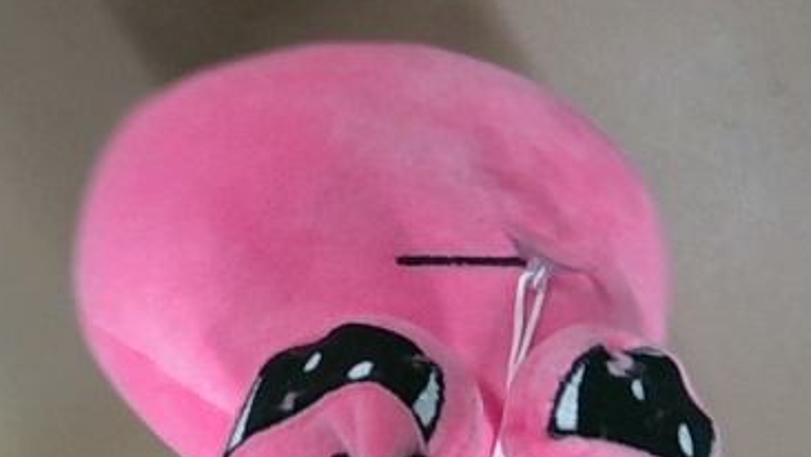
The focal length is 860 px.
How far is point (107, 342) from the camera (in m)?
0.230
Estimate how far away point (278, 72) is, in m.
0.244
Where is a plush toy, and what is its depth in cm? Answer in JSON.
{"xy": [377, 254], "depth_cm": 20.7}
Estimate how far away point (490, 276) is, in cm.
20.4
